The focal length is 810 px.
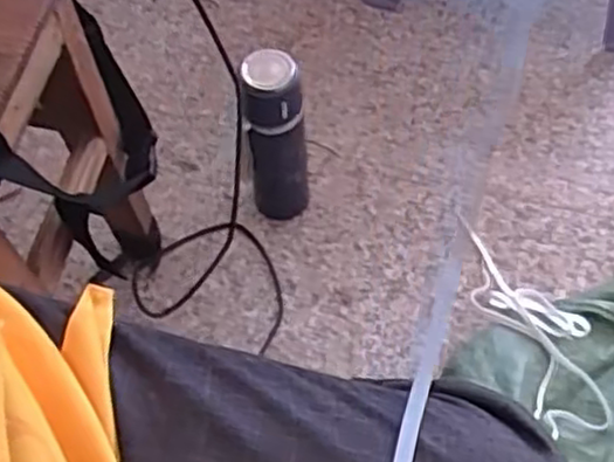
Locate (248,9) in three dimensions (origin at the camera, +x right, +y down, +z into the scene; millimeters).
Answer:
(-79, -298, 1095)

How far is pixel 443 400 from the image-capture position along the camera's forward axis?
43.3 centimetres

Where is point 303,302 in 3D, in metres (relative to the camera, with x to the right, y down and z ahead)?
(-0.004, 0.080, 0.917)

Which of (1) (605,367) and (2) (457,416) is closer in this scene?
(2) (457,416)

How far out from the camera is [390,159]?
0.995 meters

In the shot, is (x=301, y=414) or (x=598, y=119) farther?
(x=598, y=119)

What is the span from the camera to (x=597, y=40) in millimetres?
1065

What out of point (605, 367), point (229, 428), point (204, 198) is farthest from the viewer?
point (204, 198)

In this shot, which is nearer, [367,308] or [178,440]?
[178,440]

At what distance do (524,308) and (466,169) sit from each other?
19.6cm

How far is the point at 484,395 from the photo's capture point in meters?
0.441

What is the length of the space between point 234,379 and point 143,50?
0.747 m

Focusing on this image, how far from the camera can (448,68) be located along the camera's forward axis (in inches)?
41.43

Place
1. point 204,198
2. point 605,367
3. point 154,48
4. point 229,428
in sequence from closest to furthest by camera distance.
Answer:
point 229,428
point 605,367
point 204,198
point 154,48

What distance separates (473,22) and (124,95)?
529 millimetres

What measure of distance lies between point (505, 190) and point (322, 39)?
32.0cm

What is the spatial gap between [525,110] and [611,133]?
108 mm

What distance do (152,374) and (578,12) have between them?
2.892 ft

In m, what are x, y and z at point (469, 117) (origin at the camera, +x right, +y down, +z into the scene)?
(0.205, -0.143, 1.018)

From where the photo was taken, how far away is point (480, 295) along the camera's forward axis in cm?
89.0

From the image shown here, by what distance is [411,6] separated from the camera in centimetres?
109.7

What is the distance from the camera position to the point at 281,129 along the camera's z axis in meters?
0.797

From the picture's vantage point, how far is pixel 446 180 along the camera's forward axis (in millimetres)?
971
